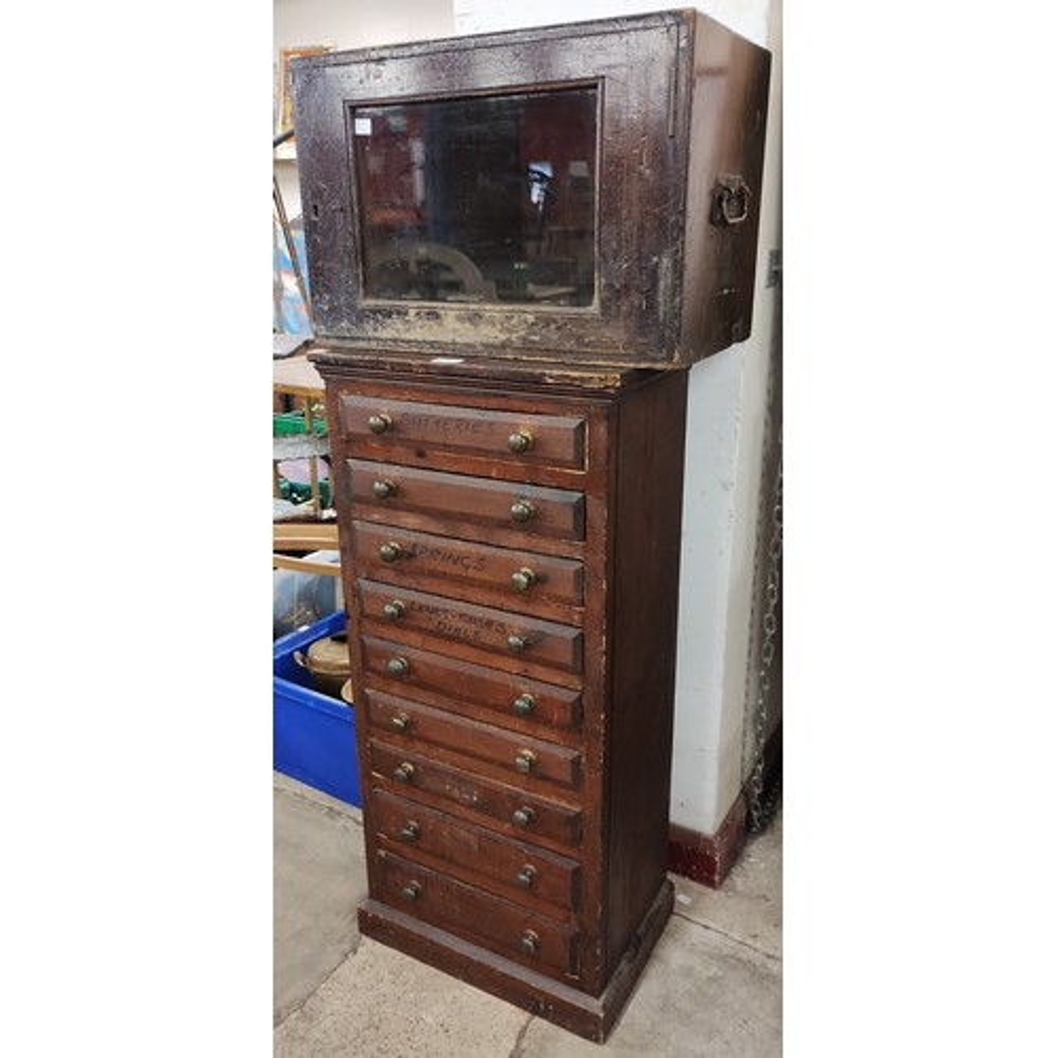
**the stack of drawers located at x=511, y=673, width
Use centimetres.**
Around 44.7 centimetres

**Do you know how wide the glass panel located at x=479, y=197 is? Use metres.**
Around 0.311 metres

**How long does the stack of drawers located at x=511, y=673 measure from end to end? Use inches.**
Around 36.3 inches

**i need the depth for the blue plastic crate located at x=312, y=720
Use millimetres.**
Around 2472 millimetres

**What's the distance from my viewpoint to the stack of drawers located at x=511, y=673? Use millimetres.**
Around 1850 millimetres

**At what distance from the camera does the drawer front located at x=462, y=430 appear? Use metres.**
Around 1.767 metres

